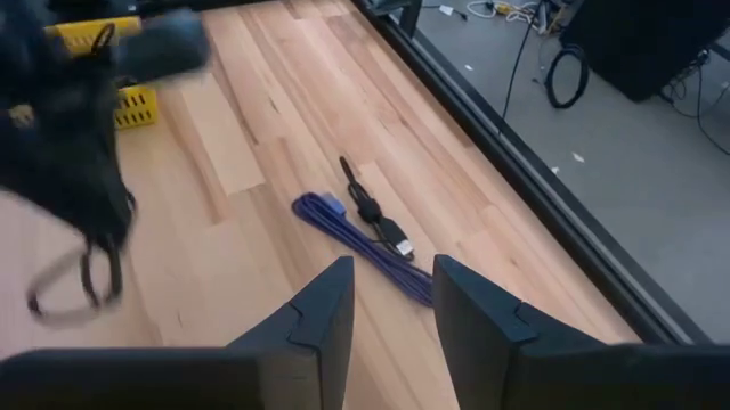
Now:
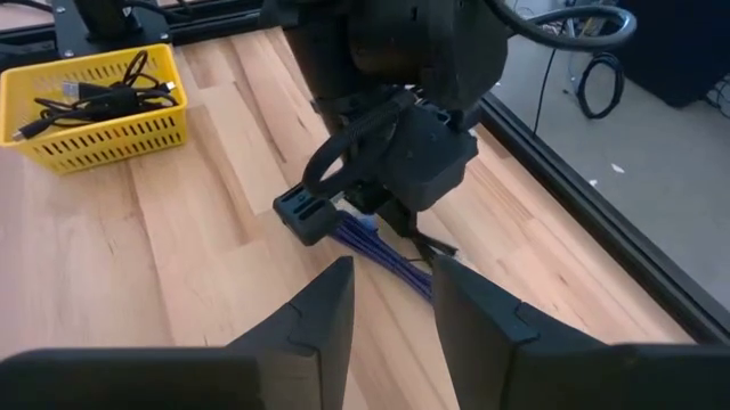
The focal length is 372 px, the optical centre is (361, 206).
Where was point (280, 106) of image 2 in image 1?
[252, 87]
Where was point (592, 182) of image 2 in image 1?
[554, 170]
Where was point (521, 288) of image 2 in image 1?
[476, 269]
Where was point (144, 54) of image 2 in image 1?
[111, 26]
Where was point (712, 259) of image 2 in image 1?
[654, 244]
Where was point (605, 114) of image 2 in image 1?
[570, 104]
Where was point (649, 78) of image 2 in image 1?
[612, 71]
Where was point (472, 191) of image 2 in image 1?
[436, 177]
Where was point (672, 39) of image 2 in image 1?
[634, 35]
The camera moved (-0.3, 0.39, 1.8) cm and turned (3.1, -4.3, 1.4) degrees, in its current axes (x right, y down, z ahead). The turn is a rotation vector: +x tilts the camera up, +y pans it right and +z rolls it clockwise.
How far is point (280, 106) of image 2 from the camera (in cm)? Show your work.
Same point in image 1: (252, 87)
Lens distortion: small
With the camera's turn undone = (252, 87) rotated by (-3.1, 4.3, -1.4) degrees = (281, 113)
Parallax in y = 113 - 106 = 7 px, too small to triangulate
Depth by eye: about 44.7 cm
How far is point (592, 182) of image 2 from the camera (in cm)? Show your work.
Same point in image 1: (554, 170)
Lens distortion: small
With the camera's turn undone = (554, 170) rotated by (-3.1, 4.3, -1.4) degrees = (589, 184)
Parallax in x = 589 - 592 = -3 px, too small to triangulate
Depth by eye: about 156.4 cm
